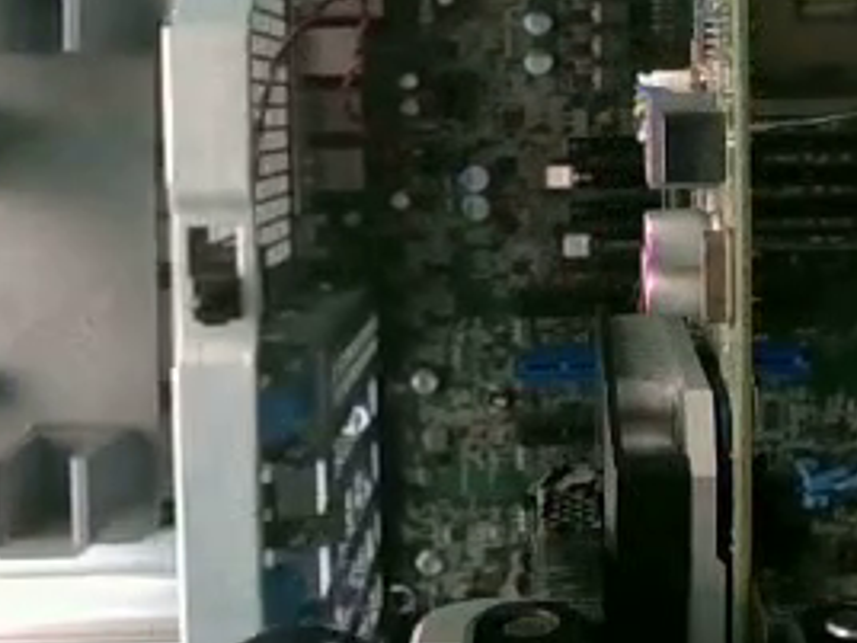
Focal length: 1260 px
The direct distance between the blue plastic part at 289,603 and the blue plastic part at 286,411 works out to 43 mm.
